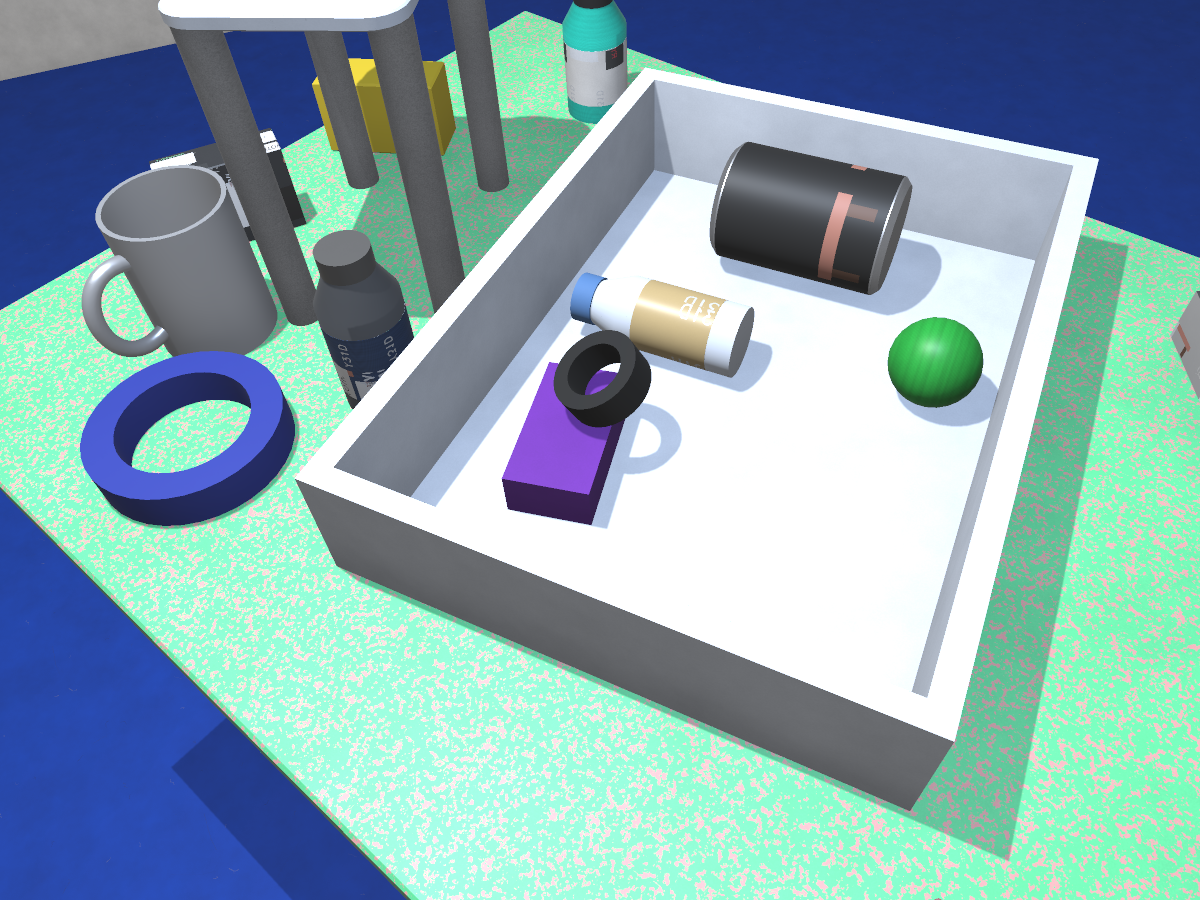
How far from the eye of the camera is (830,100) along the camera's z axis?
2.15 meters

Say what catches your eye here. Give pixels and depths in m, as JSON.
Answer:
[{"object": "ball", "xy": [935, 362], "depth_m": 0.500}, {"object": "bottle", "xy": [667, 320], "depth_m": 0.538}]

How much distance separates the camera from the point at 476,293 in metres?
0.51

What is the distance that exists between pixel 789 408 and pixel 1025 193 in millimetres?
214

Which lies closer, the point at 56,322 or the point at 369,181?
the point at 56,322

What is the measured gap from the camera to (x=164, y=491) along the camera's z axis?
1.617 feet

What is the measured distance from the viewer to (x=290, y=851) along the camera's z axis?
1.12 m

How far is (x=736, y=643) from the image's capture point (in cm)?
36.6

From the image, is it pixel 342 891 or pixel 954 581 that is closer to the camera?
pixel 954 581

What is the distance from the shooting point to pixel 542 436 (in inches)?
19.62

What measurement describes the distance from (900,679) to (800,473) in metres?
0.13

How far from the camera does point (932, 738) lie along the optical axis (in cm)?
34.3

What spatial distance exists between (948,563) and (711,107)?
1.158 ft

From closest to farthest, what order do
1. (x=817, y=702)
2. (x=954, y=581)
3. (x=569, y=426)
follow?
(x=817, y=702)
(x=954, y=581)
(x=569, y=426)

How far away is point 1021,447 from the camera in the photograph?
423mm

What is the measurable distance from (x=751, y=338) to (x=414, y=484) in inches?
8.89

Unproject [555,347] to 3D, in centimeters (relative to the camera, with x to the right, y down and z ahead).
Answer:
(-2.8, -6.4, 58.0)

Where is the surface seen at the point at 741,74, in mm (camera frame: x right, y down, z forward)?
(341, -905, 2237)
